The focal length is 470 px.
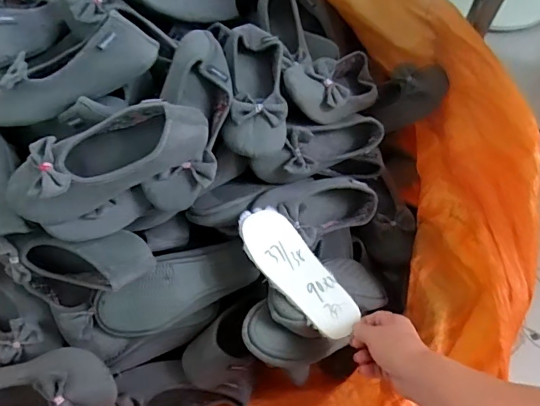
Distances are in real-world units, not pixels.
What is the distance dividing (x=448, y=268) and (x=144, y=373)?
18.47 inches

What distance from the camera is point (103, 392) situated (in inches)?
23.46

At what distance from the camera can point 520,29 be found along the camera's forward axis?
4.160 feet

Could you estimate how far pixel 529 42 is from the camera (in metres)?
1.26

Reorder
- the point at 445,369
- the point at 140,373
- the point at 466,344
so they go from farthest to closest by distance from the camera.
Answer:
the point at 466,344
the point at 140,373
the point at 445,369

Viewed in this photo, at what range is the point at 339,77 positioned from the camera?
827 mm

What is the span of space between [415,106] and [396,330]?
1.464ft

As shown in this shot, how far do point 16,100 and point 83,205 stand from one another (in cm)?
17.1

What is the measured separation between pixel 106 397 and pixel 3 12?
535 mm

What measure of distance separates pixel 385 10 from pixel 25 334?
802 mm

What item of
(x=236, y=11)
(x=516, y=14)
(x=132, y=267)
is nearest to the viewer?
(x=132, y=267)

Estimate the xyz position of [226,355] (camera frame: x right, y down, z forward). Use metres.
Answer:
(-0.058, 0.206, 0.627)

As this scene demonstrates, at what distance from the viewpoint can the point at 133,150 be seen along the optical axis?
577 mm

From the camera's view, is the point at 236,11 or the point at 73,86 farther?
the point at 236,11

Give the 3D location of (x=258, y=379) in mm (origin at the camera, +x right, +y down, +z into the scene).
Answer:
(-18, 275, 724)

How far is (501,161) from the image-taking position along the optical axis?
0.68m

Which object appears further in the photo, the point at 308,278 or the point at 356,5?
the point at 356,5

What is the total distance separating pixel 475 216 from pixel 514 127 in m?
0.14

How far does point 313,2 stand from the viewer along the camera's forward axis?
2.956 feet

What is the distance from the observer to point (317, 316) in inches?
23.00

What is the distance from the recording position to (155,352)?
0.67m

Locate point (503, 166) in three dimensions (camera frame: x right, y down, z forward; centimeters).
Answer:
(33.9, -5.3, 67.6)

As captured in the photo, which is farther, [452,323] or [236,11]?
[236,11]
